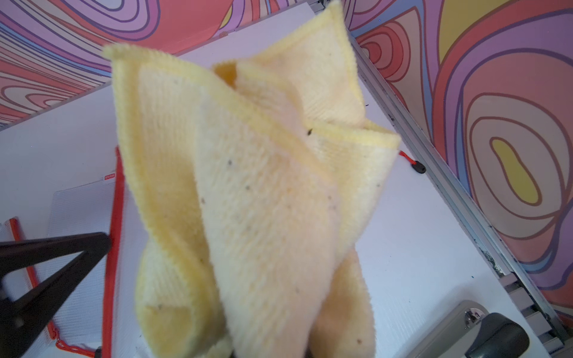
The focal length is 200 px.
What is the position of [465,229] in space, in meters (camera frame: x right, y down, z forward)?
(0.295, 0.074, 0.317)

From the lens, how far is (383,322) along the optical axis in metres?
0.277

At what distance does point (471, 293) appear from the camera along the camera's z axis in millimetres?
278

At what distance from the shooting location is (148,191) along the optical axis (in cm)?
7.0

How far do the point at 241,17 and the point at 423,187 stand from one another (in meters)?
0.524

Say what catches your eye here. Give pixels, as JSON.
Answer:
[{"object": "bunched yellow cloth", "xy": [248, 186]}]

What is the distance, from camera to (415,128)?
0.394 metres

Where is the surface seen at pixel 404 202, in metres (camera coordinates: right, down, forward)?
(0.202, 0.035, 0.324)

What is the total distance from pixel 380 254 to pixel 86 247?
0.348m

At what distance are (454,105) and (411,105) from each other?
0.083 metres

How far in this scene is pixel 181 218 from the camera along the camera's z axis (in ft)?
0.236

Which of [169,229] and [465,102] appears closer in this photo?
[169,229]

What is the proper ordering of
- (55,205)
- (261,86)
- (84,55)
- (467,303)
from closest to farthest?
(261,86) → (467,303) → (55,205) → (84,55)

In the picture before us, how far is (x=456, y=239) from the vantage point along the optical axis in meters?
0.301

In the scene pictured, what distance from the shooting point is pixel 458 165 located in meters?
0.350

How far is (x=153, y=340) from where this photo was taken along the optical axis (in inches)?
2.93

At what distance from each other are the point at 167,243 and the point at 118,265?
36.5 centimetres

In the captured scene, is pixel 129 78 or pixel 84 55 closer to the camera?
pixel 129 78
